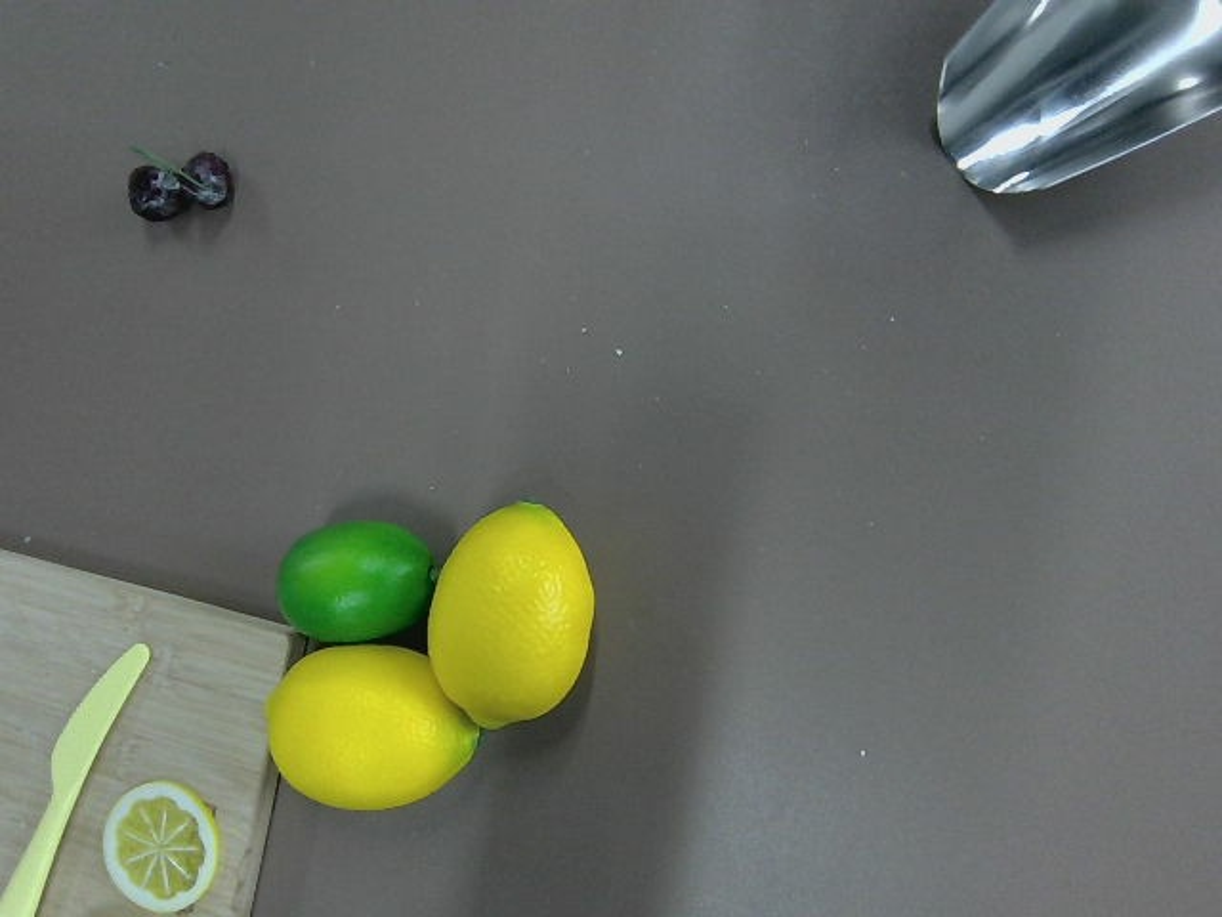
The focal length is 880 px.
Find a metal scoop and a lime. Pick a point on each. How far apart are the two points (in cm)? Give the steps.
Metal scoop: at (1054, 86), depth ≈ 35.3 cm
Lime: at (354, 581), depth ≈ 37.0 cm
Difference in the image plane ≈ 34.9 cm
Depth difference = 37.0 − 35.3 = 1.7 cm
Straight-line distance = √(difference in the image plane² + depth difference²) = √(34.9² + 1.7²) = 34.9 cm
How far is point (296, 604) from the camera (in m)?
0.374
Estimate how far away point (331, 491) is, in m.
0.424
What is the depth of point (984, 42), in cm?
35.9
